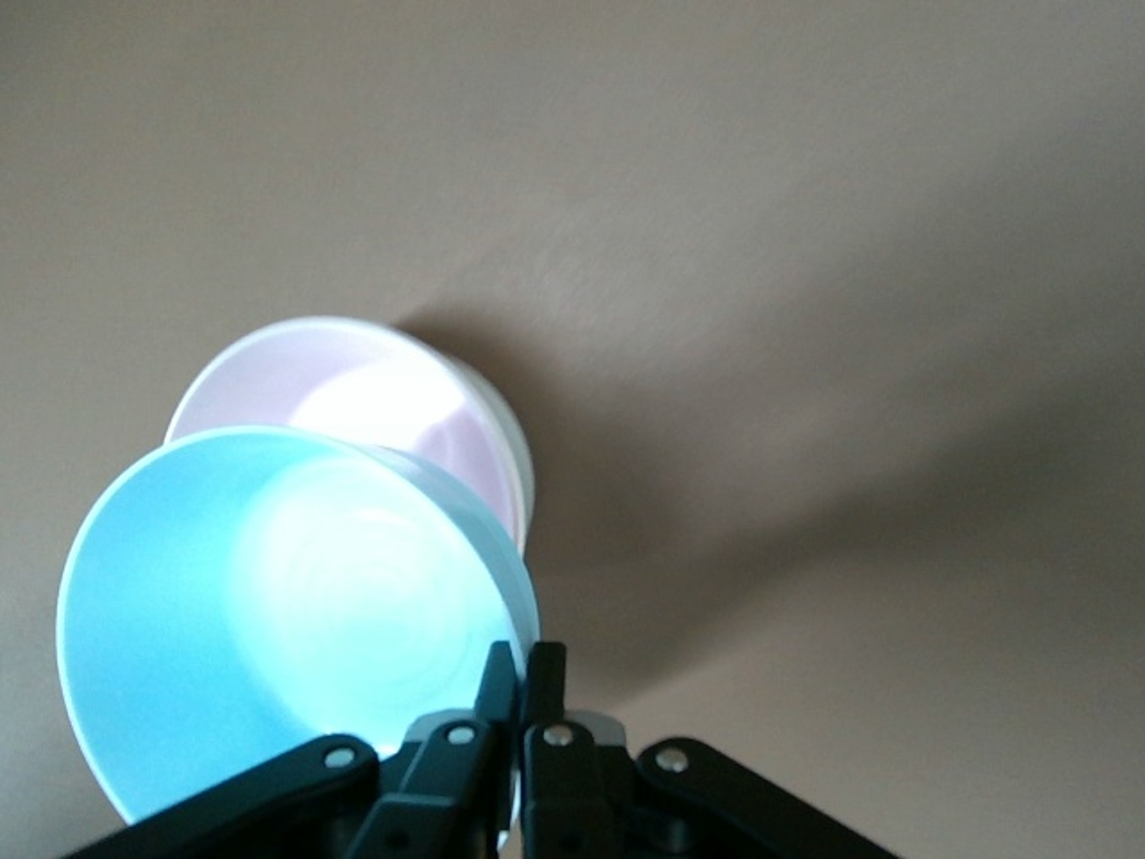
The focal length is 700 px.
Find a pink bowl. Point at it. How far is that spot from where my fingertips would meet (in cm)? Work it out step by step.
Where the fingertips would meet: at (531, 684), depth ≈ 16.4 cm
Pink bowl: at (358, 394), depth ≈ 25.2 cm
Ahead = object depth − fingertip depth = 25.2 − 16.4 = 8.8 cm
Right of the fingertips ≈ -6.9 cm
Down from the fingertips ≈ -7.3 cm
Total distance = √(ahead² + right² + down²) = √(8.8² + (-6.9)² + (-7.3)²) = 13.4 cm
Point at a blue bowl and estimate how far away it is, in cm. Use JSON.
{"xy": [271, 609], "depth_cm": 19.0}
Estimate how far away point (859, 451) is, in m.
0.224
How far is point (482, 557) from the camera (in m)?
0.144
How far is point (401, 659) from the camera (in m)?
0.191
